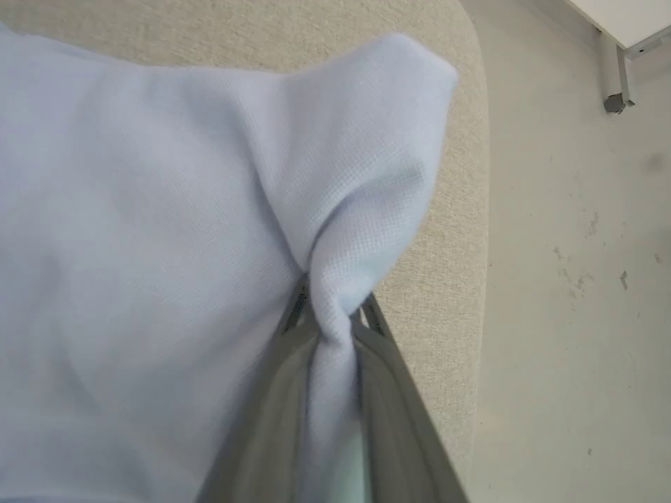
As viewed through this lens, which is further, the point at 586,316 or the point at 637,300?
the point at 637,300

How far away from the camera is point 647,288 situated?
1005mm

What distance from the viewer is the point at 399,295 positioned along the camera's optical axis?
0.218m

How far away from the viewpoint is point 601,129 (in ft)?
3.411

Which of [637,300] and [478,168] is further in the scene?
[637,300]

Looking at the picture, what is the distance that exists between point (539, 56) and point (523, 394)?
34.48 inches

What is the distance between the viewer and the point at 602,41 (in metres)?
1.111

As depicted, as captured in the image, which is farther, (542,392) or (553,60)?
(553,60)

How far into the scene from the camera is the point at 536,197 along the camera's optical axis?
2.841 ft

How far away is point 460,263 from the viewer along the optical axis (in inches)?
10.04

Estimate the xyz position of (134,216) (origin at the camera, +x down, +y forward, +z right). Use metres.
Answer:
(-0.011, 0.109, -0.065)

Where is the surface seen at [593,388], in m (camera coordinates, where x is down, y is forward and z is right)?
(0.323, 0.825, 0.606)

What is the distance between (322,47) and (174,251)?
163 millimetres

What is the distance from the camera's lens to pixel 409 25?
9.78 inches

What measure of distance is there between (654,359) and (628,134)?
0.687m

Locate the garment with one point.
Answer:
[82, 244]

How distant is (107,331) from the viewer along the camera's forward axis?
10.2 centimetres

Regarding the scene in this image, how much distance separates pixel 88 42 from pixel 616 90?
139.5 centimetres
